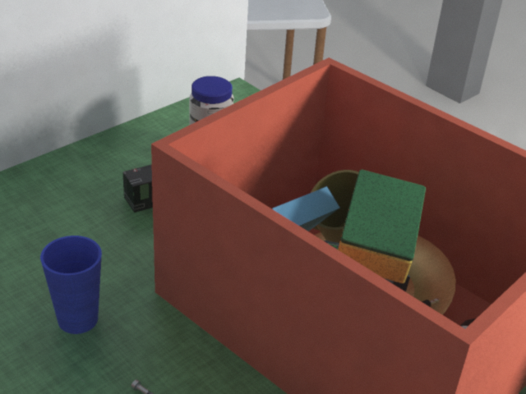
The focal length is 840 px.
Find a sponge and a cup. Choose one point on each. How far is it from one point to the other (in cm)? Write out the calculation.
Sponge: pixel (383, 224), depth ≈ 85.4 cm
Cup: pixel (76, 287), depth ≈ 92.0 cm
Offset in the image plane ≈ 33.4 cm
Depth offset = 92.0 − 85.4 = 6.6 cm
Distance = √(offset in the image plane² + depth offset²) = √(33.4² + 6.6²) = 34.0 cm
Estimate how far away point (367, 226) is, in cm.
84.9
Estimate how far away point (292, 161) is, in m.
1.110
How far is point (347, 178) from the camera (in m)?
1.008
